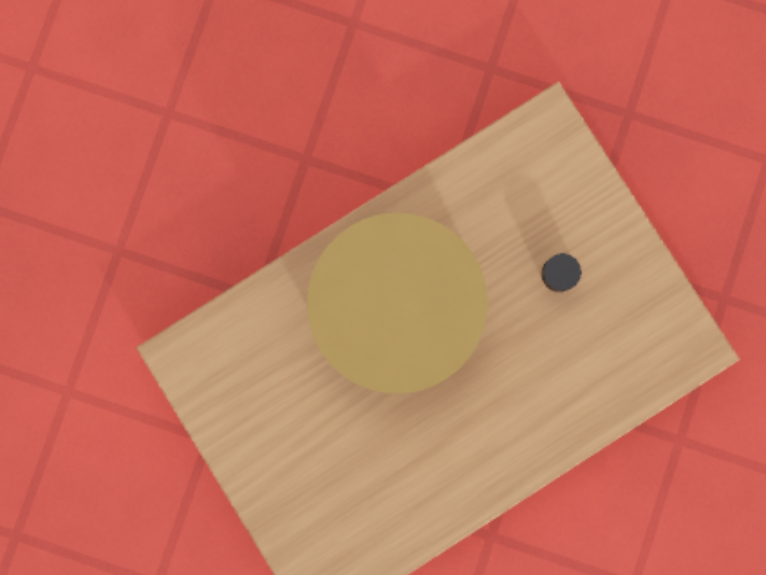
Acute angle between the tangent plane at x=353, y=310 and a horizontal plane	0°
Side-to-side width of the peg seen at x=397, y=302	3.9 cm
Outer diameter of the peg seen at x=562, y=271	0.8 cm
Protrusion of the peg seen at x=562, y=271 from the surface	0.9 cm
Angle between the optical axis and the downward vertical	4°
